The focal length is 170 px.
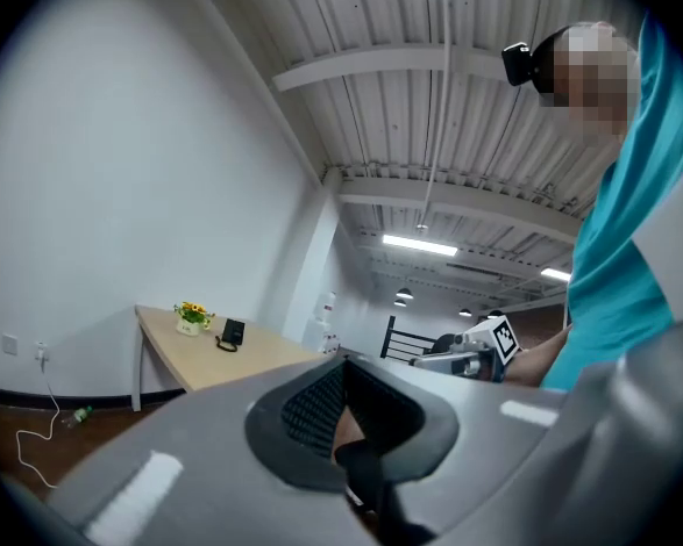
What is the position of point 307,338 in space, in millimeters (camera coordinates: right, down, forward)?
(-435, 855, 2173)

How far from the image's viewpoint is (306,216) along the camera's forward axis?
1.95m

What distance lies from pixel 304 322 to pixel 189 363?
62.63 inches

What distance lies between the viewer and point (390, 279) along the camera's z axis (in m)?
4.82

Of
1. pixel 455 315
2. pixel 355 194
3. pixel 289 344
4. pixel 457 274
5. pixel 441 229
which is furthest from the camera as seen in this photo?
pixel 455 315

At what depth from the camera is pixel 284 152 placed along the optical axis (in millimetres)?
1443

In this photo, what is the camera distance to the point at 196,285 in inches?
39.45

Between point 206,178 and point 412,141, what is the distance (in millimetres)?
1802

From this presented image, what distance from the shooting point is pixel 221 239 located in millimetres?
1126

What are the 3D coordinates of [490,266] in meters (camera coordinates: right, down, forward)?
(2.965, -0.128, 2.907)

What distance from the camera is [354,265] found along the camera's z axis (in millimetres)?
4011

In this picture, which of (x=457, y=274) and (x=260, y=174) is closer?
(x=260, y=174)

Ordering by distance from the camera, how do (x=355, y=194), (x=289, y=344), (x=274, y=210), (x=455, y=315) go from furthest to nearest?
(x=455, y=315) > (x=355, y=194) > (x=274, y=210) > (x=289, y=344)

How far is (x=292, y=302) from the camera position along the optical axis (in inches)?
68.89

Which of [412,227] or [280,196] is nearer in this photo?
[280,196]

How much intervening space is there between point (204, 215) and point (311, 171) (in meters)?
1.24

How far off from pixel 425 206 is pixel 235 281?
2.03 meters

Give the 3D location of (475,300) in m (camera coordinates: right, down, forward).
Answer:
(3.618, 0.738, 4.082)

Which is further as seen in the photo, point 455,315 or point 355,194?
point 455,315

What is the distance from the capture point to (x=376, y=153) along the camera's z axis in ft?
5.63

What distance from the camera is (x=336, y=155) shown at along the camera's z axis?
1.87m

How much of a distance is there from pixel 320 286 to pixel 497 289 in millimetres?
4156

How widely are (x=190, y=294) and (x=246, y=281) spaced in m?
0.49
